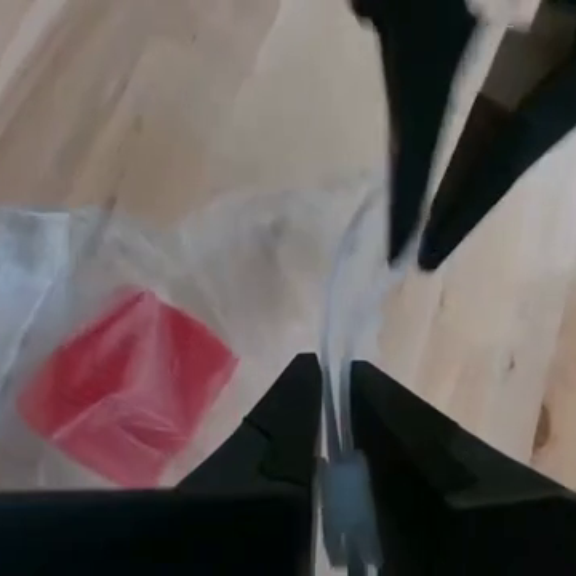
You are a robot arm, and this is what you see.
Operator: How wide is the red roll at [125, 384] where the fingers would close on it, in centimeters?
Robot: about 5.8 centimeters
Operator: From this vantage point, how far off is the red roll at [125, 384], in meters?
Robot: about 0.188 meters
